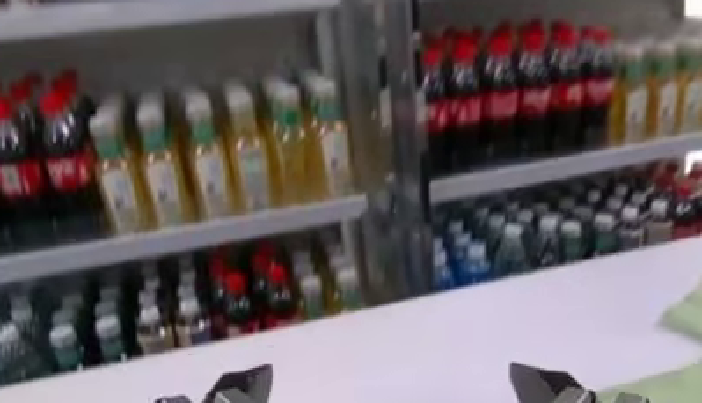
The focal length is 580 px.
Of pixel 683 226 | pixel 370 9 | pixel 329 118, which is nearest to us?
pixel 370 9

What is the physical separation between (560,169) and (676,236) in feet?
1.16

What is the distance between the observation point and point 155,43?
1195 millimetres

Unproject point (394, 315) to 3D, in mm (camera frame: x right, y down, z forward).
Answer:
(37, 96, 484)

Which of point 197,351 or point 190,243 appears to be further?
point 190,243

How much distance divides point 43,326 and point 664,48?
1277mm

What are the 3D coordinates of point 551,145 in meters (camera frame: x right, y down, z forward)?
(0.395, -0.110, 1.144)

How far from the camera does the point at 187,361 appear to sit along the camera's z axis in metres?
0.45

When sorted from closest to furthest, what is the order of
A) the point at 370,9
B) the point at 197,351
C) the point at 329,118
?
the point at 197,351 → the point at 370,9 → the point at 329,118

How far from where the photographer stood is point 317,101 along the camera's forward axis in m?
1.00

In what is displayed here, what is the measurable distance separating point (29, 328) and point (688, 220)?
1.31 meters

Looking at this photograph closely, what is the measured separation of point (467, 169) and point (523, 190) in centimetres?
34.2

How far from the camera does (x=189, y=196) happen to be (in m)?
0.97

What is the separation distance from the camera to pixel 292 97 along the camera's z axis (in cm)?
98.3

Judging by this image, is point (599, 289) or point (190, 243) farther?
point (190, 243)

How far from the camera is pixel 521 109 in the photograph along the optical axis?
1.10 metres

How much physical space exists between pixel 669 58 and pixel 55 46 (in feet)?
3.94

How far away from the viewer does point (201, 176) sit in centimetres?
96.2

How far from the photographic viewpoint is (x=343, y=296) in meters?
1.08

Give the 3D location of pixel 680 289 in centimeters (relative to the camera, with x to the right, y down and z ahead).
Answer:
(28.1, 7.5, 48.5)

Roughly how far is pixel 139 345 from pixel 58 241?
0.765ft

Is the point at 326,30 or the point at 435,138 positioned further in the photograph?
the point at 326,30

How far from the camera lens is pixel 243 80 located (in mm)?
1154
